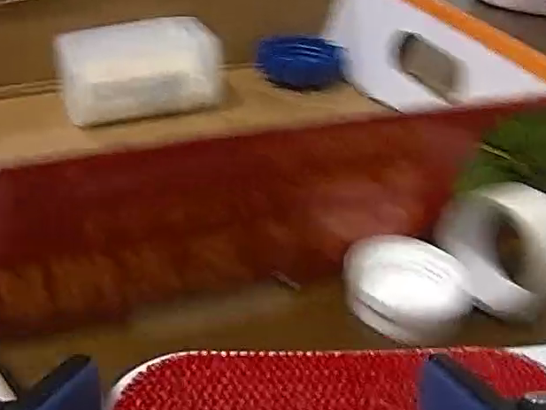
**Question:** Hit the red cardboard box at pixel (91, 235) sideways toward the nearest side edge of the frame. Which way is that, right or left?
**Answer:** Left.

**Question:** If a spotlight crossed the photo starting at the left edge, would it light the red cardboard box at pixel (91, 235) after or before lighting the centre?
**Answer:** Before.

